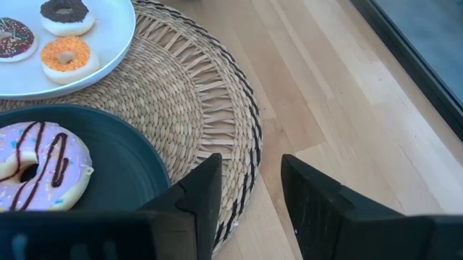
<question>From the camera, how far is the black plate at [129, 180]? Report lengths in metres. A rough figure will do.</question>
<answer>The camera is 0.21 metres from the black plate at [129, 180].</answer>
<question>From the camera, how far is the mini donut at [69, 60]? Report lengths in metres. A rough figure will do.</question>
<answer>The camera is 0.23 metres from the mini donut at [69, 60].</answer>
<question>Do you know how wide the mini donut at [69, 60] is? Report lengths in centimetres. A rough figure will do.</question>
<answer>Close to 5 centimetres.</answer>
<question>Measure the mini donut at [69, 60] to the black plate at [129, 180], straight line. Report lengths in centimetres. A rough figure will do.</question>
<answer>That's roughly 13 centimetres.</answer>
